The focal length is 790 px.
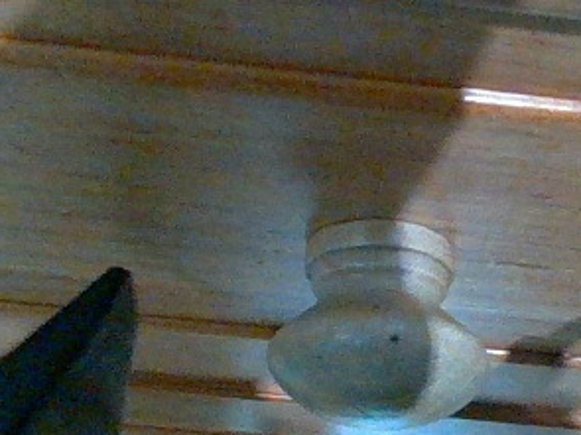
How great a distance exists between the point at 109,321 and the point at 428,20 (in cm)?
5.0

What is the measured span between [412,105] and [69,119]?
3.3 cm

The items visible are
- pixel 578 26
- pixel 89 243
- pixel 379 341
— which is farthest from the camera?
pixel 89 243

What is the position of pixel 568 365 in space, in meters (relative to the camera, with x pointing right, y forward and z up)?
(0.045, 0.129, -0.024)

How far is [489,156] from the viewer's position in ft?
0.25

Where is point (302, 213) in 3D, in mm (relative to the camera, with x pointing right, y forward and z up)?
(1, 90, 1)

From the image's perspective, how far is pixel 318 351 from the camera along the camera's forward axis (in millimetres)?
82

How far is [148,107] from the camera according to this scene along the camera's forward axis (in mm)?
73

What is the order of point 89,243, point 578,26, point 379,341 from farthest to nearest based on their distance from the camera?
point 89,243 → point 379,341 → point 578,26

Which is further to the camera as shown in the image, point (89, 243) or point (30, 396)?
point (89, 243)

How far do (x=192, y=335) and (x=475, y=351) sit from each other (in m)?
0.06

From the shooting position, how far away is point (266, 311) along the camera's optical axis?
4.65 inches

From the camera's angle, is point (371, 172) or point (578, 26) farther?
point (371, 172)

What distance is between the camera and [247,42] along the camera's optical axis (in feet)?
0.21

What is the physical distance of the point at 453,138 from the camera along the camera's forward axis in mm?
74

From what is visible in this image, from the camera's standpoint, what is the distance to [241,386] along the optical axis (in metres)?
0.16

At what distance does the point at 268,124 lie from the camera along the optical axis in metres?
0.07

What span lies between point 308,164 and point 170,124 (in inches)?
0.57

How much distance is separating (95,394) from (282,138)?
0.115 ft

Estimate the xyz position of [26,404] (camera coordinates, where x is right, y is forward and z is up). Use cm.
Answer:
(-2.4, 7.5, -1.7)

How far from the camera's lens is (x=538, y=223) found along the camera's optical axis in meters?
0.09

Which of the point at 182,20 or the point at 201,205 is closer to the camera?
the point at 182,20
